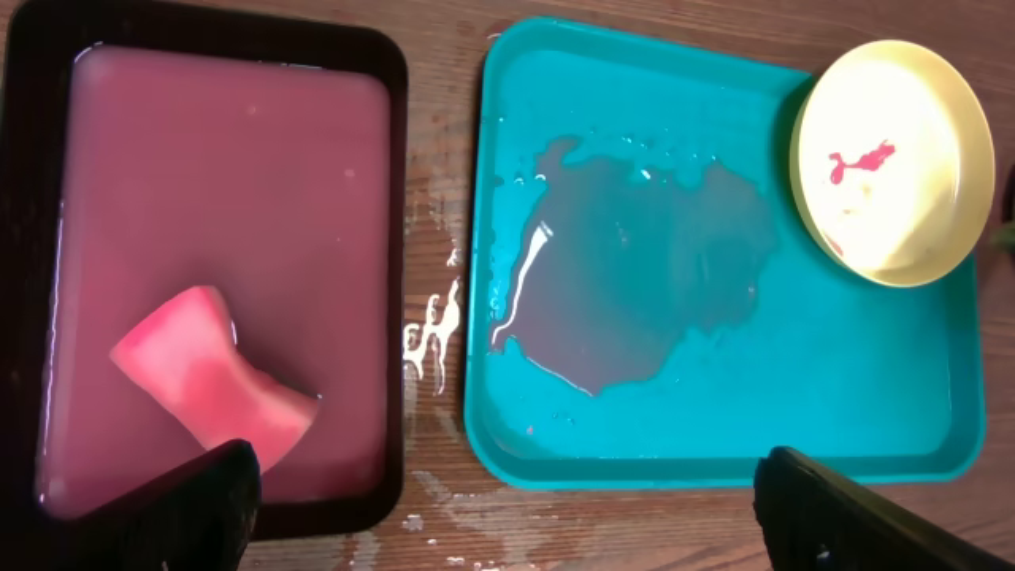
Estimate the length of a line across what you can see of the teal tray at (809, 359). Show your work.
Actual span ≈ 30.6 cm
Opposite edges: (724, 56), (724, 486)
Span in pixels = 486 − 56 = 430 px
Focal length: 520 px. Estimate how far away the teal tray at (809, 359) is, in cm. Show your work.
Depth = focal length × actual span ÷ span in pixels = 520 × 30.6 ÷ 430 = 37.0 cm
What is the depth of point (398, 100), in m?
0.306
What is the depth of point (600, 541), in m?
0.329
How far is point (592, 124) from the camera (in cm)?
35.6
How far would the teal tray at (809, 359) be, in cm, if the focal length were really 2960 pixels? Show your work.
Depth = focal length × actual span ÷ span in pixels = 2960 × 30.6 ÷ 430 = 210.6 cm
